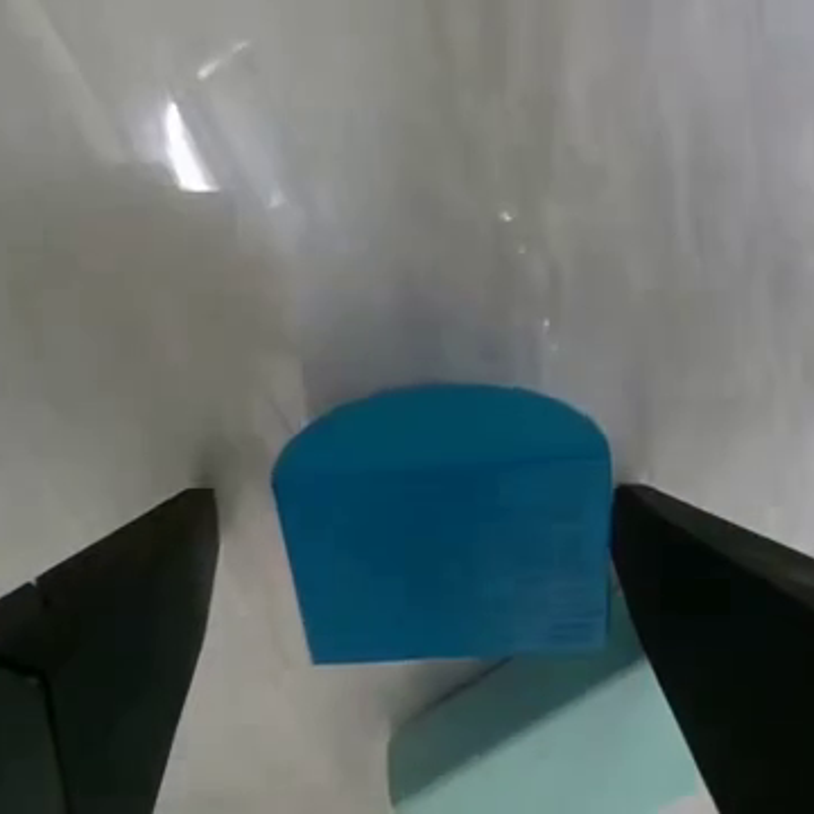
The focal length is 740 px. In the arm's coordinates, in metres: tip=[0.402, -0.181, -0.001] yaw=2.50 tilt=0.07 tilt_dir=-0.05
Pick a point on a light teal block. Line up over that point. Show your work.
Light teal block: pixel (561, 735)
Spot straight below the gripper: (435, 528)
Gap right in the picture: about 0.021 m
Gap up in the picture: about -0.031 m
Picture right, in the arm's axes = (cos(yaw), sin(yaw)) = (cos(2.50), sin(2.50)) = (-0.801, 0.598)
Picture up, in the arm's axes = (-sin(yaw), cos(yaw)) = (-0.598, -0.801)
Move = gap right * picture right + gap up * picture up = 0.021 * (-0.801, 0.598) + (-0.031) * (-0.598, -0.801) = (0.002, 0.037) m
Target = tip + move = (0.402, -0.181) + (0.002, 0.037) = (0.404, -0.144) m
Length of the move = sqrt(0.002^2 + 0.037^2) = 0.037 m
Lined up before the move (within 0.02 m)? 0.037 >= 0.02, so no
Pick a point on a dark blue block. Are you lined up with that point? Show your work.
Dark blue block: pixel (442, 521)
Spot straight below the gripper: (435, 528)
Gap right in the picture: about 0.000 m
Gap up in the picture: about 0.010 m
Picture right, in the arm's axes = (cos(yaw), sin(yaw)) = (cos(2.50), sin(2.50)) = (-0.801, 0.598)
Picture up, in the arm's axes = (-sin(yaw), cos(yaw)) = (-0.598, -0.801)
Move = gap right * picture right + gap up * picture up = 0.000 * (-0.801, 0.598) + 0.010 * (-0.598, -0.801) = (-0.006, -0.008) m
Target = tip + move = (0.402, -0.181) + (-0.006, -0.008) = (0.396, -0.189) m
Length of the move = sqrt((-0.006)^2 + (-0.008)^2) = 0.010 m
Lined up (within 0.02 m)? 0.010 < 0.02, so yes
